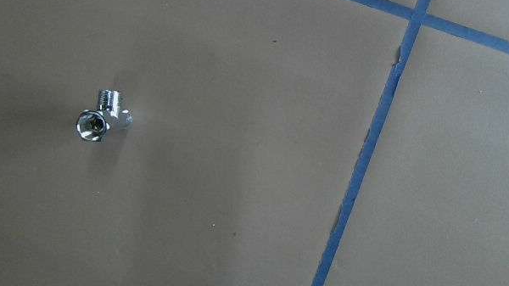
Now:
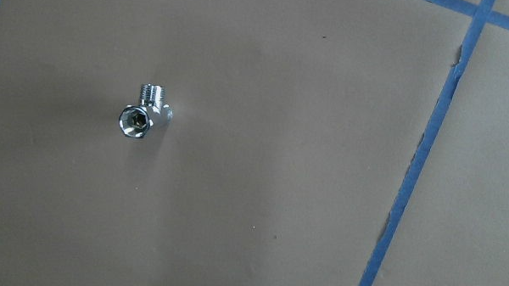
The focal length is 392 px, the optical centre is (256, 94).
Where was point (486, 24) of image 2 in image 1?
[421, 26]
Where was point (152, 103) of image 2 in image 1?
[109, 108]
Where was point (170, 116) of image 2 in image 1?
[129, 121]
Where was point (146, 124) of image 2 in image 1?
[103, 128]
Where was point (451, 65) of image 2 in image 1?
[392, 65]
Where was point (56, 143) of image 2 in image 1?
[17, 151]
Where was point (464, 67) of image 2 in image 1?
[403, 66]
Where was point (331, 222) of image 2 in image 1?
[286, 217]
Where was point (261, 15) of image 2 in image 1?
[215, 22]
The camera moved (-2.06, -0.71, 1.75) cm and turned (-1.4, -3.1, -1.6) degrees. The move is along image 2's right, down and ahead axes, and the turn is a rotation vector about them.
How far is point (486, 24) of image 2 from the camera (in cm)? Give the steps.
Same point in image 1: (421, 26)
Lens distortion: small
With the camera's turn undone = (421, 26) rotated by (1.4, 3.1, 1.6) degrees = (449, 19)
Shift in x = 449 − 486 = -37 px
Pixels from centre = 449 − 256 = 193 px
Depth = (focal length × move right − pixels from centre × move ahead) / shift = (392 × (-2.06) − 193 × 1.75) / (-37) = (-807.52 − 337.75) / (-37) = -1145.27 / (-37) = 31.0 cm
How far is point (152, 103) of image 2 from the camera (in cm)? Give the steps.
Same point in image 1: (109, 108)
Lens distortion: small
With the camera's turn undone = (109, 108) rotated by (1.4, 3.1, 1.6) degrees = (133, 95)
Shift in x = 133 − 152 = -19 px
Pixels from centre = 133 − 256 = -123 px
Depth = (focal length × move right − pixels from centre × move ahead) / shift = (392 × (-2.06) − (-123) × 1.75) / (-19) = (-807.52 − (-215.25)) / (-19) = -592.27 / (-19) = 31.2 cm
